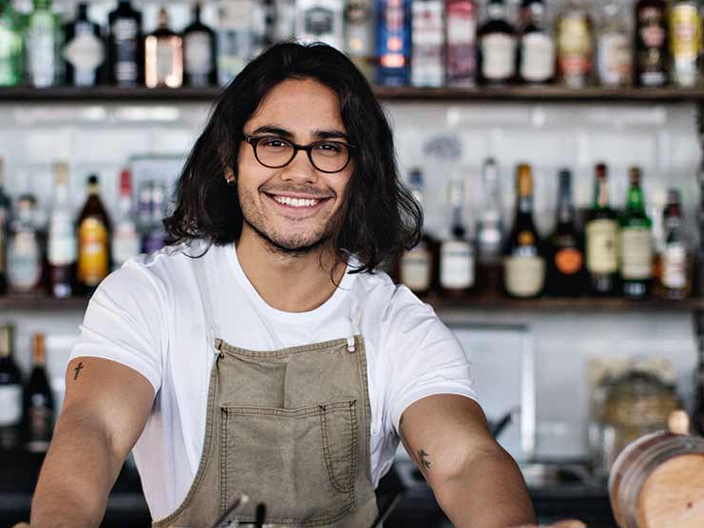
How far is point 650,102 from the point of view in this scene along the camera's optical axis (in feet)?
10.1

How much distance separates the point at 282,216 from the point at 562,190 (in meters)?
1.43

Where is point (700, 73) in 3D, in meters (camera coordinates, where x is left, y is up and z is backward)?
(-0.77, 0.42, -2.89)

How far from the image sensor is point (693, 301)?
2871 mm

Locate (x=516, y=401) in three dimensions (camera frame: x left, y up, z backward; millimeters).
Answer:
(-390, -328, -3057)

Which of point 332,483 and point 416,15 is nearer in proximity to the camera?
point 332,483

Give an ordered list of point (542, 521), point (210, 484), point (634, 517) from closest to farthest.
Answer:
1. point (634, 517)
2. point (210, 484)
3. point (542, 521)

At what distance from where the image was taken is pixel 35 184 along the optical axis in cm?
304

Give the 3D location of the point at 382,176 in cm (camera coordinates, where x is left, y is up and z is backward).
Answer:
(-5, 13, -193)

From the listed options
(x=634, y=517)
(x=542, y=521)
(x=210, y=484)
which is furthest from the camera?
(x=542, y=521)

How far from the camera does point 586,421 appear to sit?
3116mm

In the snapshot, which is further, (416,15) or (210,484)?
(416,15)

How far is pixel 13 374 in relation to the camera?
2.97 meters

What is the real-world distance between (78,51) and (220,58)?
316mm

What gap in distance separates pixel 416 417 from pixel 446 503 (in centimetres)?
16

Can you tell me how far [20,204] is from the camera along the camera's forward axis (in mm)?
2882

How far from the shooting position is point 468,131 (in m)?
3.08

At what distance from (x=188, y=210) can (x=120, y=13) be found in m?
1.13

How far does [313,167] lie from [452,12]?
1.26 meters

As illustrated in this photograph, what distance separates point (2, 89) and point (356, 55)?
0.79 metres

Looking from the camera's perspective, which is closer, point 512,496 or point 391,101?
point 512,496

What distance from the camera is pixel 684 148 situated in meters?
3.11

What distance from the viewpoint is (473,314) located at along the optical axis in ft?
10.1
